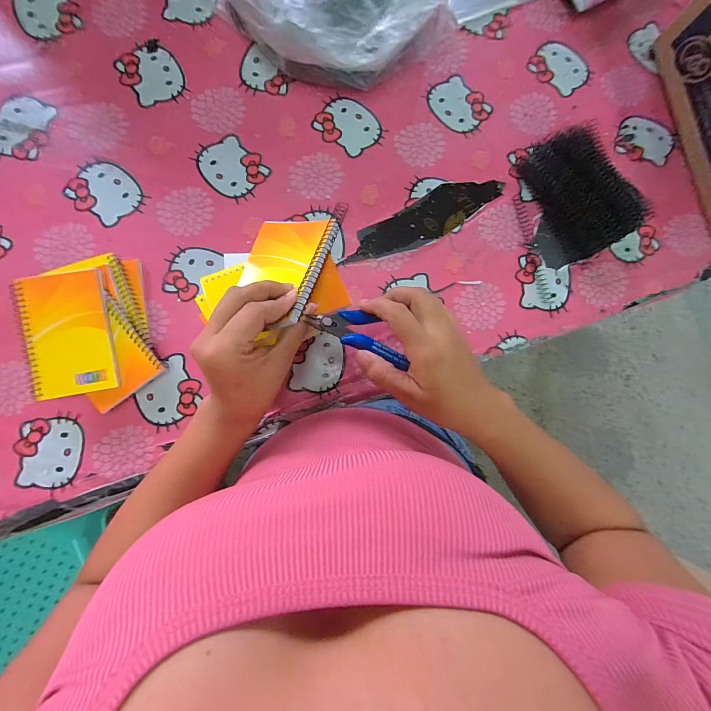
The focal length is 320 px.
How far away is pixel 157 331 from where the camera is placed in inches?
15.38

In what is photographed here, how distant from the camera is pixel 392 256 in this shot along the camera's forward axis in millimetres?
420

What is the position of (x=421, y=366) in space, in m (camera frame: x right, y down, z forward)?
(0.051, 0.009, 0.250)

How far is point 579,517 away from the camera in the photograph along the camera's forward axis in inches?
10.83

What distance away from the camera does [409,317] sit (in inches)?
9.89

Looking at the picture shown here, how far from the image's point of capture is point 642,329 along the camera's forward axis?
144.3 centimetres

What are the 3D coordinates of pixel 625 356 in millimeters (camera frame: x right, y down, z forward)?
(1209, 5, 1449)

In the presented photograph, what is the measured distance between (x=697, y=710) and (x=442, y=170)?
49.2cm

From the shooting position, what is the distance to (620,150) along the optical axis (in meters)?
0.460

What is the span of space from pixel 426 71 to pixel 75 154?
0.471 metres

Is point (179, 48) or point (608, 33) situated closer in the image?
point (179, 48)

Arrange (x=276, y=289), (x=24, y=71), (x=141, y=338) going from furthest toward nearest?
(x=24, y=71) → (x=141, y=338) → (x=276, y=289)

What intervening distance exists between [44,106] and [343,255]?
41.7 centimetres

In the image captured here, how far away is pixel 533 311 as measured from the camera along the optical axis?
0.426 metres

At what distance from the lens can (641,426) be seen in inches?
52.50

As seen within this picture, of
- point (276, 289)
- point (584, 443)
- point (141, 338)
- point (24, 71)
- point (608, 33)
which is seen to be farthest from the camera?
point (584, 443)

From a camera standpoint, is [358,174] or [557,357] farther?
[557,357]

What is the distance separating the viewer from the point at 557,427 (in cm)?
135.9

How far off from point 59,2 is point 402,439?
69.0 cm

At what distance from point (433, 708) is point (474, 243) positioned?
0.437 metres

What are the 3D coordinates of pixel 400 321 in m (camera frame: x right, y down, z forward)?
(0.035, -0.026, 0.252)

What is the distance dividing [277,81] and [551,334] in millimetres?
494

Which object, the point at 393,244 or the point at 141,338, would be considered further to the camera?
the point at 393,244
